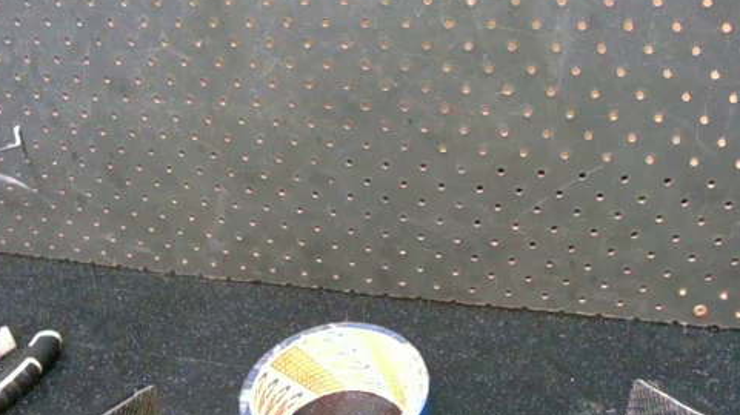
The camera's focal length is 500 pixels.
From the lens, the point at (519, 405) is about 281 mm away.
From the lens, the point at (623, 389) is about 285 mm away.
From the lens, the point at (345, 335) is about 270 mm away.
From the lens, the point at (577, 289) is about 354 mm away.
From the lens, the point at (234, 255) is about 420 mm away.
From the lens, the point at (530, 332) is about 339 mm away.
